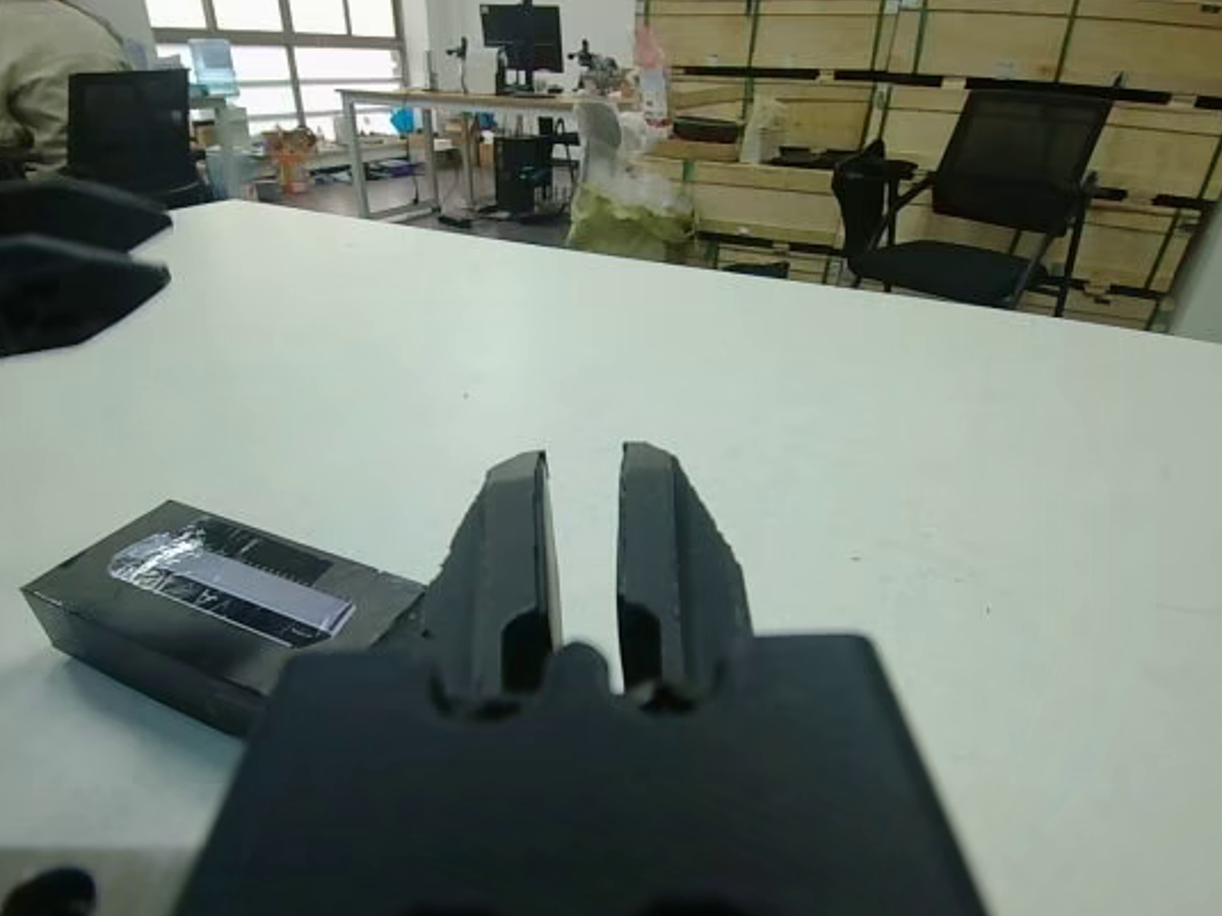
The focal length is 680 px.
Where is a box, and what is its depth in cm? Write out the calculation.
Pixel: (193, 604)
Opposite edges: (182, 712), (244, 525)
Span in pixels = sqrt((244 - 182)^2 + (712 - 525)^2) = 197 px
Real span ≈ 6.4 cm
Depth = focal length * real span / span in pixels = 680 * 6.4 / 197 = 22.1 cm
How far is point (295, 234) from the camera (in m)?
0.78
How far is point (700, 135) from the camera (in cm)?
271.9
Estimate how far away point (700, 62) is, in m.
2.75
